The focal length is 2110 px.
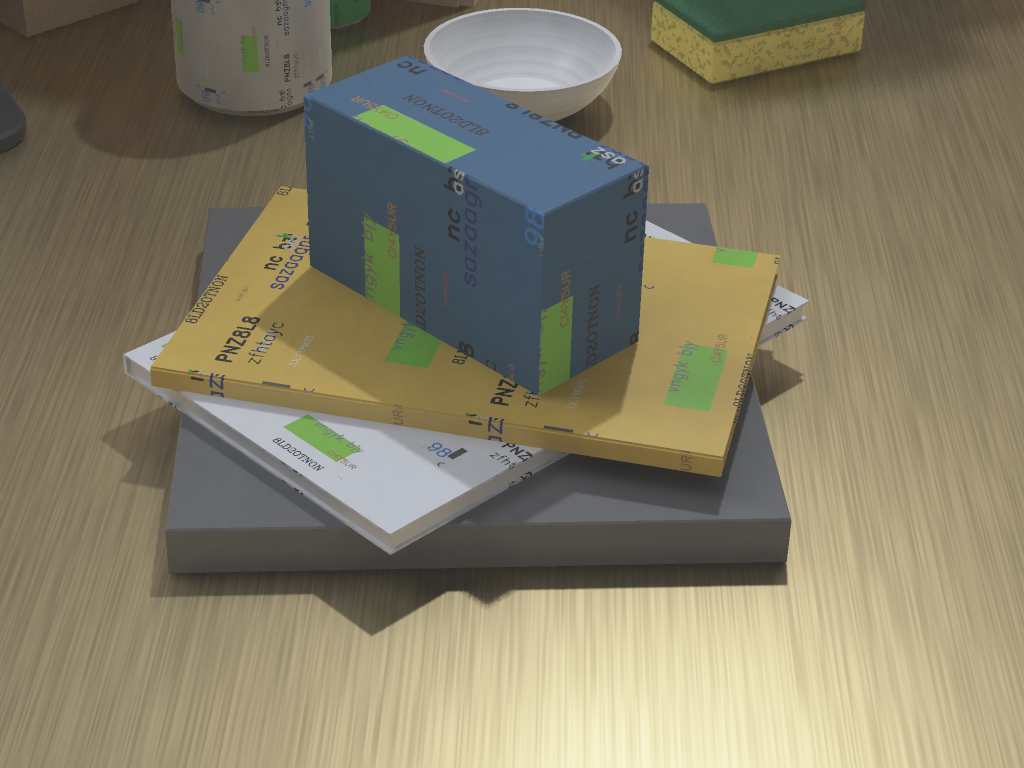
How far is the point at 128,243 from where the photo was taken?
40.38 inches

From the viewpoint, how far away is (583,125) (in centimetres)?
114.1

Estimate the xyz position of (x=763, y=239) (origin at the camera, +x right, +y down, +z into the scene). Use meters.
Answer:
(0.124, -0.071, 1.041)

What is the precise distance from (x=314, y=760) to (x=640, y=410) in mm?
203

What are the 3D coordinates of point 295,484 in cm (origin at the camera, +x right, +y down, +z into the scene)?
(-8.5, 3.9, 82.6)

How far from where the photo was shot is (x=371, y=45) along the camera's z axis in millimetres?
1221

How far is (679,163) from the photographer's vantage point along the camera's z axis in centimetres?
110.7

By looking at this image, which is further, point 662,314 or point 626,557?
point 662,314

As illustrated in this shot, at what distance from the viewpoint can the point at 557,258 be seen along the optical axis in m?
0.818

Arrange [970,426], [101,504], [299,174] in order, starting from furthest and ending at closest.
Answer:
[299,174] → [970,426] → [101,504]

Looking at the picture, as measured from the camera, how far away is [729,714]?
0.754 m

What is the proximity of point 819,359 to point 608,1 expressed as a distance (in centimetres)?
40.6

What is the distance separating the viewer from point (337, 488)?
0.810 meters

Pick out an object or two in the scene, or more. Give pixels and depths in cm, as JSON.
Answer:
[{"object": "bowl", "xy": [528, 57], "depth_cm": 118.4}]

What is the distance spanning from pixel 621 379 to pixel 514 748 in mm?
183

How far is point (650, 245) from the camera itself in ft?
3.123

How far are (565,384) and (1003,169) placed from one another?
1.194ft
